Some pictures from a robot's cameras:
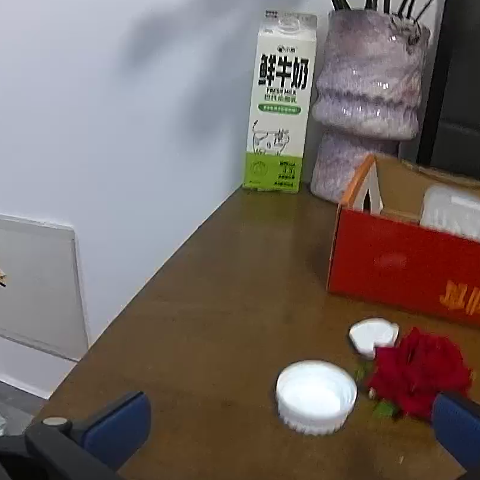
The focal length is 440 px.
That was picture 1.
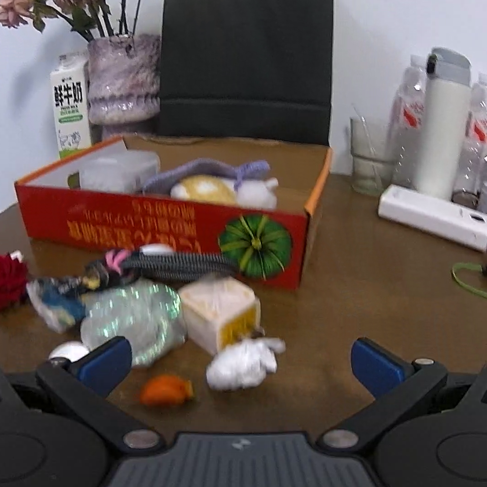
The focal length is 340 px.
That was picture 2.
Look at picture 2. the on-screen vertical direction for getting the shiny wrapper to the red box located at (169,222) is up
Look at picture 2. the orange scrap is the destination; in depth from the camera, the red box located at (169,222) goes closer
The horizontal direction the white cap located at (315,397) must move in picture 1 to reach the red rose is right.
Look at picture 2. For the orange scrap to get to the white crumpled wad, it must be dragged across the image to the right.
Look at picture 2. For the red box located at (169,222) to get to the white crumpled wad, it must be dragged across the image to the right.
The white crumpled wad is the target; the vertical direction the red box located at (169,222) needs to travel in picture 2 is down.
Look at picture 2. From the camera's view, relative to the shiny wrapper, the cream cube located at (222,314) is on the right.
